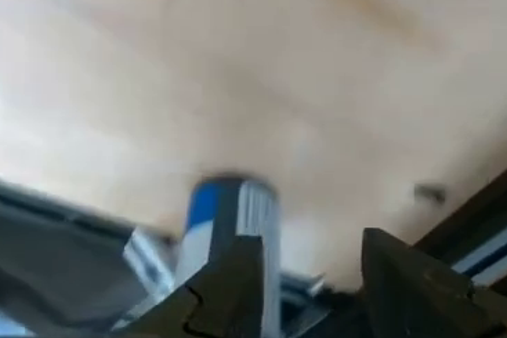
Along where the gripper points, the separation between its tips and the blue-capped bottle near (228, 207) is 1.6 in.
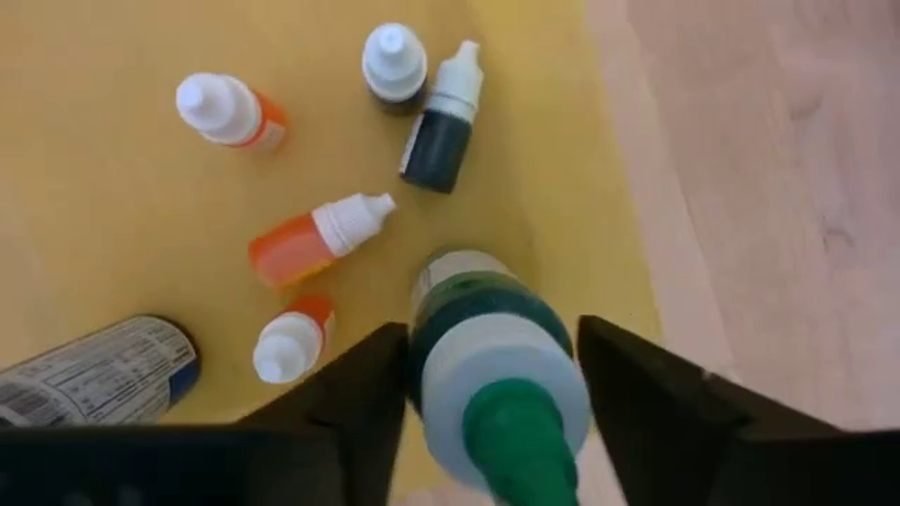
Along where the gripper points, the separation between its tips and the orange bottle near (317, 235) is 1.7 in.
